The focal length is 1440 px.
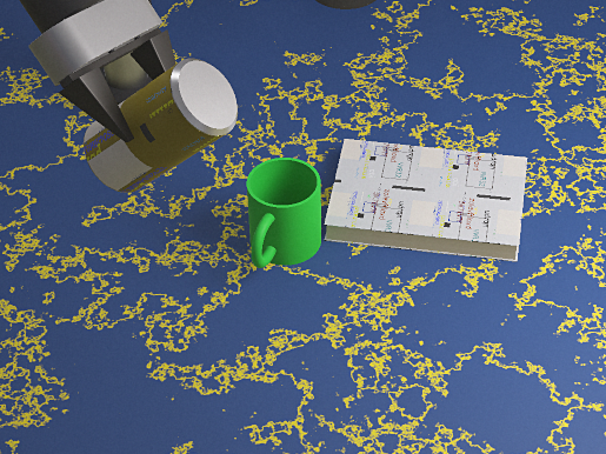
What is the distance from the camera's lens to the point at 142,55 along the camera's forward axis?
1.18 m

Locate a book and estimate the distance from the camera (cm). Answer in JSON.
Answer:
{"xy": [427, 200], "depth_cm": 138.8}

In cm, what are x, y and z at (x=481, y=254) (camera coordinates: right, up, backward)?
(16.9, -2.6, -136.0)

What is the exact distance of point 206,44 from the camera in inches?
63.24

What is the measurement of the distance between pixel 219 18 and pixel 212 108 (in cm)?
54.7

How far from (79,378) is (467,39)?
611 millimetres

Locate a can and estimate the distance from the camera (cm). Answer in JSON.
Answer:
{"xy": [162, 126], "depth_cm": 110.9}

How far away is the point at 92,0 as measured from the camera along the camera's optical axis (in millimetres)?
1112

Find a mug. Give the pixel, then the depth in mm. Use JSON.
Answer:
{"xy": [287, 224], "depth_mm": 1322}

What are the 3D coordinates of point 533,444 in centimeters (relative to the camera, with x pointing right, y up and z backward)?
(19.3, -18.2, -120.5)

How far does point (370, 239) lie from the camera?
4.502 ft

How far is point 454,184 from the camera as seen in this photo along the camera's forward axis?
1.40 meters

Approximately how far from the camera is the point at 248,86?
1552mm

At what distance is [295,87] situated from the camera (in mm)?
1549

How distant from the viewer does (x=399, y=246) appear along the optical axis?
1372mm

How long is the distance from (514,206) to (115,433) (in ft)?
1.44
